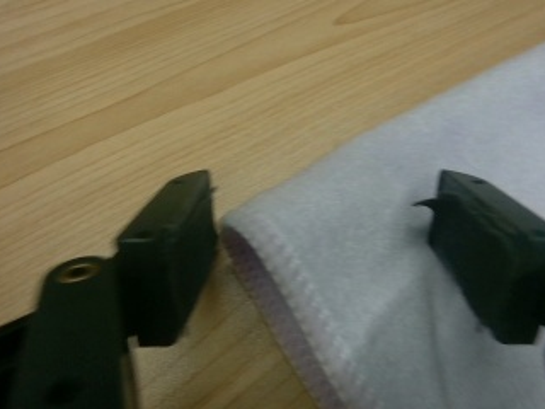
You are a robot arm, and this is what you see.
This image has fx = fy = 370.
Next: depth of the surface at [487, 23] minus depth of the towel seen at [533, 111].
A: 20 millimeters
B: 31 millimeters
C: 49 millimeters
Answer: B
If you measured straight from the towel seen at [533, 111] to the surface at [125, 60] with a ruler, what would you get?
A: 75 millimeters
B: 146 millimeters
Answer: B
Looking at this photo, would you say the surface at [147, 256] is nearer to the camera than the surface at [341, 133]?
A: Yes
B: No
Answer: A
The surface at [487, 23] from the surface at [147, 256], distance?
A: 76 millimeters
B: 357 millimeters
C: 35 millimeters
D: 164 millimeters
Answer: D
depth from camera for the surface at [479, 259]
A: 45 millimeters
B: 73 millimeters
Answer: B
Quick one: depth of the surface at [125, 60]?
A: 269 millimeters
B: 140 millimeters
Answer: B
Work out how far the surface at [368, 264] is from the camera's viewpoint.
A: 87 millimeters
B: 55 millimeters
Answer: A
If I drew a straight line from the surface at [503, 99] to the surface at [479, 259], how long would it be?
A: 48 millimeters
B: 75 millimeters
C: 30 millimeters
D: 118 millimeters
Answer: B
